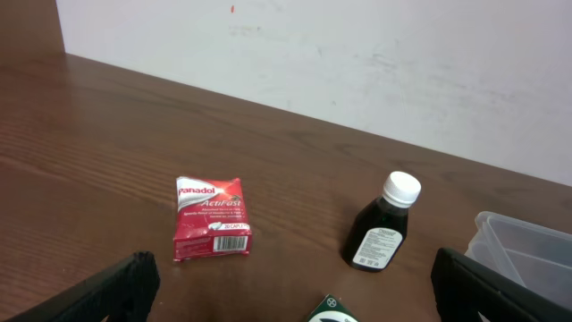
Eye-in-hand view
1. Measured horizontally, which side edge of the photo is a longer distance from the bottle at column 378, row 233: left or right?
(A) right (B) left
B
2. If the white cap at column 402, row 187 were slid straight up to the top edge of the photo, would it still be in the left half?
(A) no (B) yes
A
3. If the image were rotated by four quarter turns, would the bottle at column 378, row 233 sit on the right or left?
(A) right (B) left
A
4. If a sorter got both items wrong, which would it have put in the 'small' bin: the white cap at column 402, row 187 or the red box at column 213, row 233?
(A) the white cap (B) the red box
B
5. Suppose the right arm holds the red box at column 213, row 233 and the left arm holds the white cap at column 402, row 187, each across its width. Which arm has its fingers farther apart, right arm or left arm?
(A) left arm (B) right arm
B
